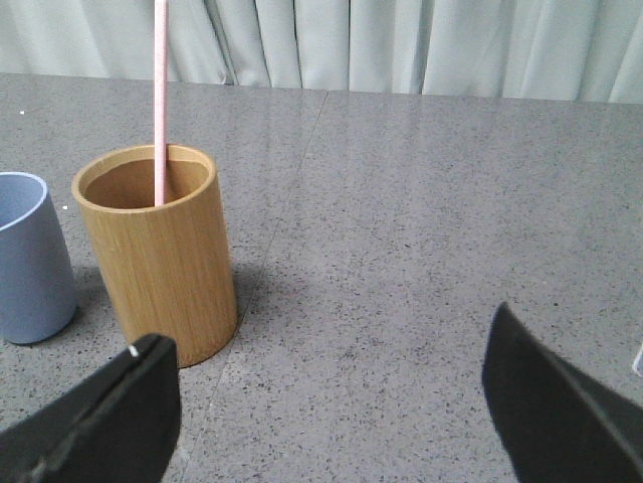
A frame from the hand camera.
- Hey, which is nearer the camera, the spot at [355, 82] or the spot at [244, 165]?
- the spot at [244, 165]
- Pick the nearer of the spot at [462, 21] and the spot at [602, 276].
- the spot at [602, 276]
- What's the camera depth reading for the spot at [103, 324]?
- 14.7 in
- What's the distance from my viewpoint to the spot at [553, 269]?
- 16.5 in
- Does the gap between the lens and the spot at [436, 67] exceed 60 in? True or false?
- false
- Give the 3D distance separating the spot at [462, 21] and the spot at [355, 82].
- 6.5 in
